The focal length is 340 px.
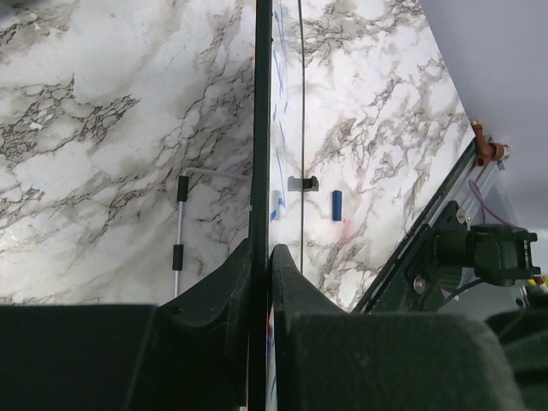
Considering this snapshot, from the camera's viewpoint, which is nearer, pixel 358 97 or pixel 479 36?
pixel 358 97

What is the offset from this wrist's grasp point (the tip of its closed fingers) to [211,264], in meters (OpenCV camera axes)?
(-0.064, 0.040, 0.214)

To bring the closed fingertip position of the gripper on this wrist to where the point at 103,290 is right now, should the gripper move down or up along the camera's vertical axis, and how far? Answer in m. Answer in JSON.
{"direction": "down", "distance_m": 0.056}

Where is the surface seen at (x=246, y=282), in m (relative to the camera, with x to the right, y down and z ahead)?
(-0.009, 0.022, 0.100)

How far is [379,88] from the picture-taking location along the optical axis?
0.536 m

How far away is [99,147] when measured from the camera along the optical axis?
1.013ft

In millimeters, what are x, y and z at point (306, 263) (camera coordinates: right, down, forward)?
(39, 70, 436)

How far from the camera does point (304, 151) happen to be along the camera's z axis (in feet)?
1.458

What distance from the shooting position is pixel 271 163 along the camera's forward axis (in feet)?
0.391

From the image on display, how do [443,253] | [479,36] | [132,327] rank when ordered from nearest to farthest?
[132,327]
[443,253]
[479,36]

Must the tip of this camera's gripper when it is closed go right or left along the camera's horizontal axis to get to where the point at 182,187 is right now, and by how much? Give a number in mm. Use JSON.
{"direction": "left", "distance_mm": 90}

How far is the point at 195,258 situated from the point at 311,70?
0.966 ft

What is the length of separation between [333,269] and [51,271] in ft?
1.068

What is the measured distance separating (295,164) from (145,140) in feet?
0.587

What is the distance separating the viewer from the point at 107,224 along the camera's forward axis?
30.9 centimetres

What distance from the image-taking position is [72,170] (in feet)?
0.971

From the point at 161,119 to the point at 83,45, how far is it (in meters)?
0.092

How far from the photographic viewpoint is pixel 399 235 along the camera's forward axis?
1.786 feet

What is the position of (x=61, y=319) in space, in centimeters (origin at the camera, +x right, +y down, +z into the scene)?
(-2.2, 1.1, 3.3)

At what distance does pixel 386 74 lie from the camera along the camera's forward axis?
547 mm

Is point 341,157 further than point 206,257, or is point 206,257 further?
point 341,157

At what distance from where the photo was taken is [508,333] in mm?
197

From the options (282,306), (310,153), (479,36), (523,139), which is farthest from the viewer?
(523,139)

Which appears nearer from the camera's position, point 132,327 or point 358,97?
point 132,327

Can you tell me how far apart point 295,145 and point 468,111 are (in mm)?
490

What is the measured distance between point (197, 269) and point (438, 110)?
539 millimetres

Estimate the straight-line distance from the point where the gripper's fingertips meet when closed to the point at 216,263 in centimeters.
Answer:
22.9
